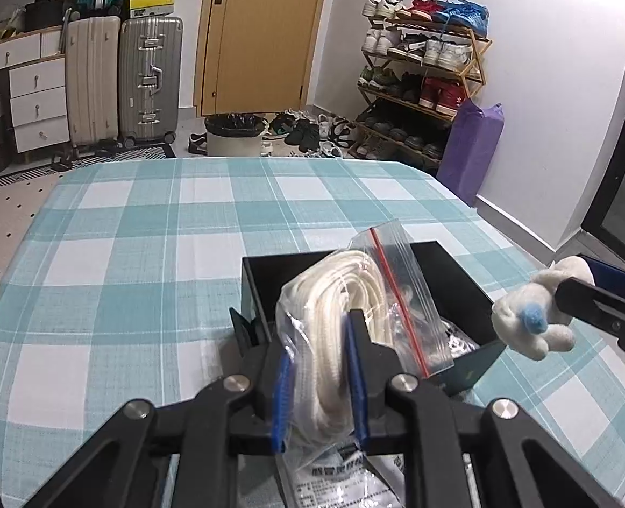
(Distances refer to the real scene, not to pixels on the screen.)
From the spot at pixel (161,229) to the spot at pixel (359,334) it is 0.319 m.
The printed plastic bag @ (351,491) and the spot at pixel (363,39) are 2.414 m apart.
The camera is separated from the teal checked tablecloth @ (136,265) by 0.304 m.
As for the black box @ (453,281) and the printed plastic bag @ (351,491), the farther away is the black box.
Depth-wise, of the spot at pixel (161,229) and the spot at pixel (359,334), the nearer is the spot at pixel (359,334).
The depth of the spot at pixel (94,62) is 1.192 m.
